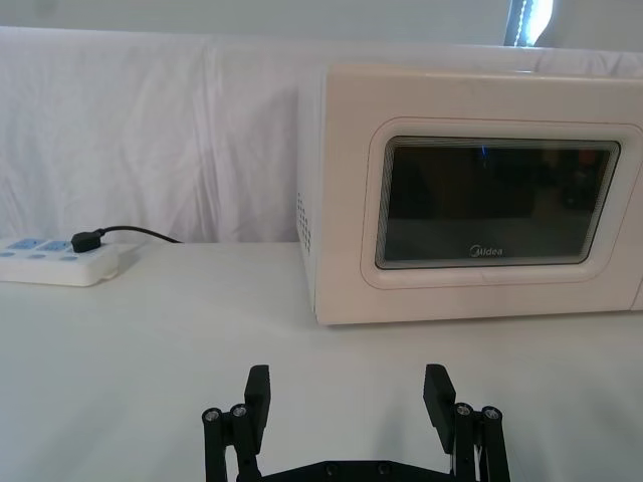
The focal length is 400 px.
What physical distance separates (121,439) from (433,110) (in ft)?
1.107

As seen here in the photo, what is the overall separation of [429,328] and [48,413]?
1.101 ft

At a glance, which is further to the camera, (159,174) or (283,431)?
(159,174)

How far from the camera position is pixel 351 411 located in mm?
303

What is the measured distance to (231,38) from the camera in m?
0.596

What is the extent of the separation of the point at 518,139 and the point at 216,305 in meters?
0.349

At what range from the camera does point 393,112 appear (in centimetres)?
31.8

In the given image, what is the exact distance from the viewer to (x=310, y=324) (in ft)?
1.364

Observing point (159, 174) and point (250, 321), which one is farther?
point (159, 174)

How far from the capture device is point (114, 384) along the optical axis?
12.77 inches

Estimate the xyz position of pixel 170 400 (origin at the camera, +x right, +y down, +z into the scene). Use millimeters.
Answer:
(-121, 125, 309)

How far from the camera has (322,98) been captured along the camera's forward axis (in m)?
0.310

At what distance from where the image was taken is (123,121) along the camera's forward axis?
24.05 inches

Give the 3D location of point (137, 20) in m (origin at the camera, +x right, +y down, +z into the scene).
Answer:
(-0.366, -0.430, 0.769)

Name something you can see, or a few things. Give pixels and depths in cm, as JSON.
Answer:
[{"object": "white power strip", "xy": [59, 263], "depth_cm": 47.4}]

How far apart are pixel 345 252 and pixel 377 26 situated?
661mm

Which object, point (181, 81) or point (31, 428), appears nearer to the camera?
point (31, 428)

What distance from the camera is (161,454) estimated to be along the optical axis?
0.262 meters
